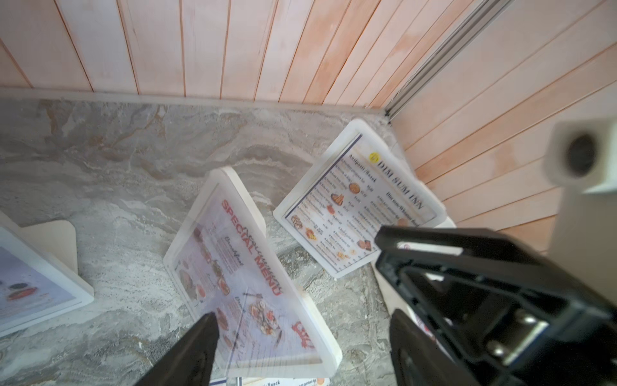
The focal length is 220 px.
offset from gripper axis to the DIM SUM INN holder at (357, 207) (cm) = 8 right, 7 down
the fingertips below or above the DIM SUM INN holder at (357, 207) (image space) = below
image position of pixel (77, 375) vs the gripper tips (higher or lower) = lower
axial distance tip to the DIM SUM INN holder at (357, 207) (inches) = 8
